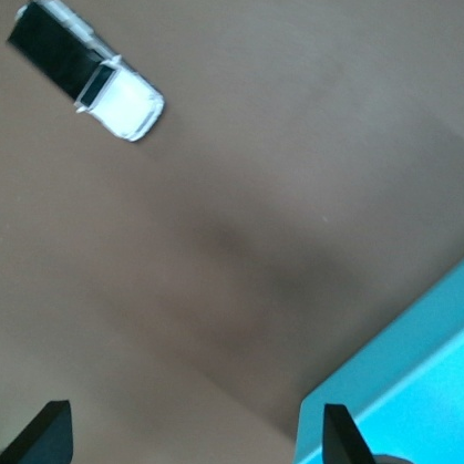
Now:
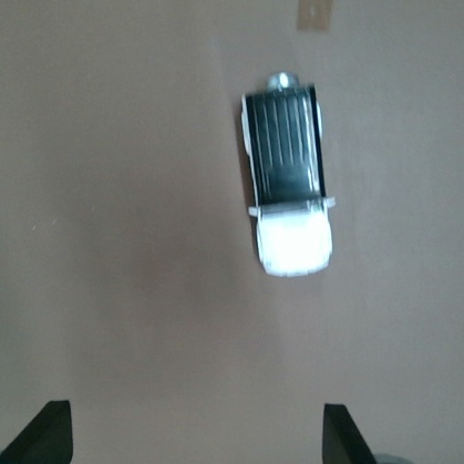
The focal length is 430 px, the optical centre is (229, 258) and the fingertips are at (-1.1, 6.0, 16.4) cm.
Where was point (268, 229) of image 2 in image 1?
[101, 112]
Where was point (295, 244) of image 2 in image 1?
[127, 106]
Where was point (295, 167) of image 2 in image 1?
[76, 57]
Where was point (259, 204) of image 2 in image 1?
[77, 97]
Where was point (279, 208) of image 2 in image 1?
[91, 92]
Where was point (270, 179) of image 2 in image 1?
[67, 76]
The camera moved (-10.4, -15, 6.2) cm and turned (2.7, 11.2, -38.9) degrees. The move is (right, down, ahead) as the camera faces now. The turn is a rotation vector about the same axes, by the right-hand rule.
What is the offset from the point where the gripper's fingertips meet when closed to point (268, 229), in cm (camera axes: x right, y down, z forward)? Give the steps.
In image 1: (101, 112)
Lens distortion: small
Corrected for the turn = (101, 112) rotated by (-2.7, -11.2, 38.9) degrees = (135, 49)
Disparity in y = 49 - 229 = -180 px
Pixels from centre = 49 - 258 = -209 px
Depth = (focal length · move down - pixels from centre · move ahead) / disparity = (430 · (-15) - (-209) · 6.2) / (-180) = (-6450 - (-1295.8)) / (-180) = -5154.2 / (-180) = 28.6 cm
Right of the camera = (x - centre x) · depth / focal length = (268 - 229) · 28.6 / 430 = 2.6 cm
Down from the camera = (y - centre y) · depth / focal length = (229 - 258) · 28.6 / 430 = -1.9 cm
From the fingertips = (right, down, depth) - fingertips = (2.6, -1.9, 28.6) - (-1.1, 6.0, 16.4) = (3.7, -7.9, 12.2) cm
If I closed now, would that point be between the fingertips? no
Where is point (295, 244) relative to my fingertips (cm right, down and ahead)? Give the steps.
In image 1: (127, 106)
Lens distortion: small
Corrected for the turn = (127, 106) rotated by (-2.7, -11.2, 38.9) degrees = (160, 63)
Disparity in y = 63 - 244 = -181 px
Pixels from centre = 63 - 258 = -195 px
Depth = (focal length · move down - pixels from centre · move ahead) / disparity = (430 · (-15) - (-195) · 6.2) / (-181) = (-6450 - (-1209)) / (-181) = -5241 / (-181) = 29.0 cm
Right of the camera = (x - centre x) · depth / focal length = (295 - 229) · 29.0 / 430 = 4.5 cm
Down from the camera = (y - centre y) · depth / focal length = (244 - 258) · 29.0 / 430 = -0.9 cm
From the fingertips = (right, down, depth) - fingertips = (4.5, -0.9, 29.0) - (-1.1, 6.0, 16.4) = (5.6, -6.9, 12.6) cm
If I closed now, would that point be between the fingertips? no
